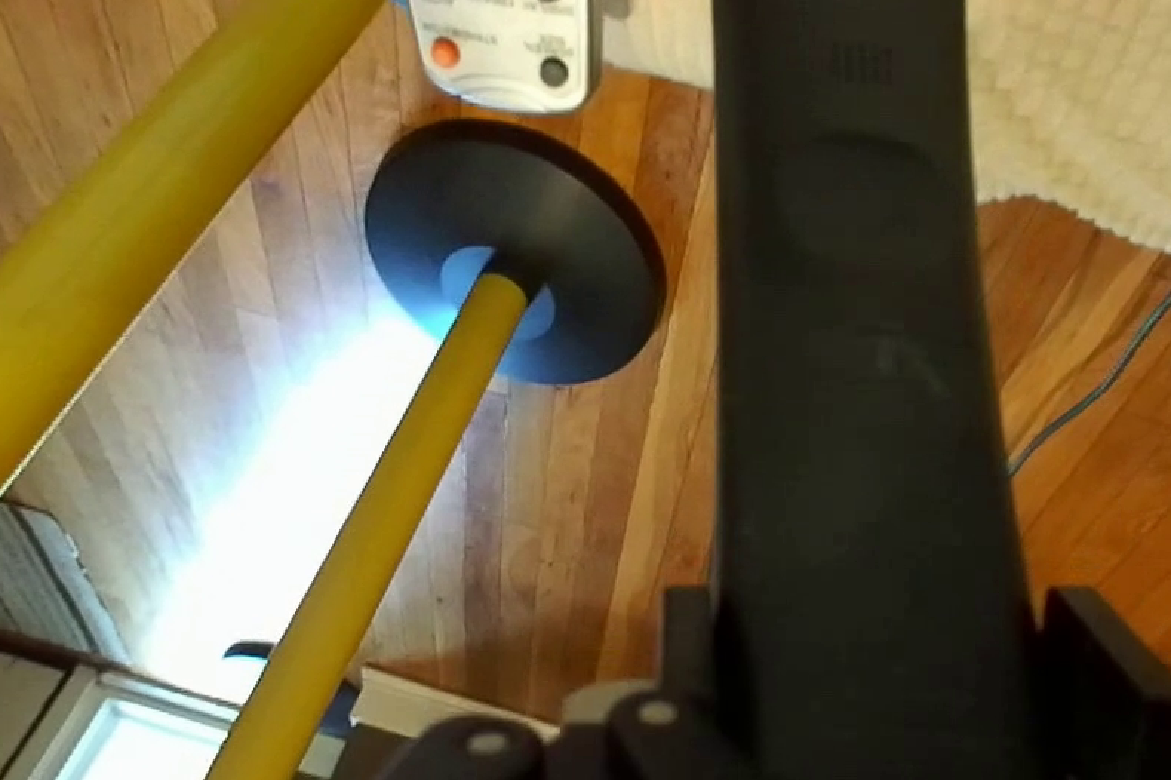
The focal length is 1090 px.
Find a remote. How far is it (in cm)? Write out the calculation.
Pixel: (512, 49)
Edges: (421, 57), (599, 57)
Span in the image = 599 - 421 = 178 px
Physical span ≈ 4.6 cm
Distance from the camera = focal length * physical span / span in the image = 1090 * 4.6 / 178 = 28.2 cm
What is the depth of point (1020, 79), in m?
0.267
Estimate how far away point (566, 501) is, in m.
1.646
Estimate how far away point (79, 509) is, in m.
2.111
